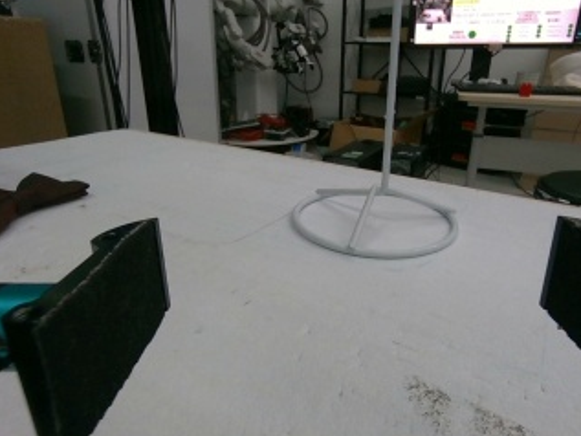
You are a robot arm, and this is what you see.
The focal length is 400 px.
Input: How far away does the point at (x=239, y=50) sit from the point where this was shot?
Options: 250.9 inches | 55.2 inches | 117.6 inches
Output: 117.6 inches
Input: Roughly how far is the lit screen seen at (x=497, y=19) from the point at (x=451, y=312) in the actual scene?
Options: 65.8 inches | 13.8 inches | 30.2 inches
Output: 65.8 inches
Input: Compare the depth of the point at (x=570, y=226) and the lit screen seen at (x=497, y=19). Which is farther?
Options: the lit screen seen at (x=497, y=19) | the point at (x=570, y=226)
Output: the lit screen seen at (x=497, y=19)
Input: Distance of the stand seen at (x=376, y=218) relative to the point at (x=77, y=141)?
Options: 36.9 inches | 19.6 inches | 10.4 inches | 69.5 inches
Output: 19.6 inches
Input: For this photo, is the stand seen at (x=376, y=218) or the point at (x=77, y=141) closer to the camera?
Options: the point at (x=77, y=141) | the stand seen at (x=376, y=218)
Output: the stand seen at (x=376, y=218)
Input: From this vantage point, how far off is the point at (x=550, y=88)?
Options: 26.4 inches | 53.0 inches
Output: 53.0 inches
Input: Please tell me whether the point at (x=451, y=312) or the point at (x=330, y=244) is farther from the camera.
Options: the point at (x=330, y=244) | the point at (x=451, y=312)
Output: the point at (x=330, y=244)
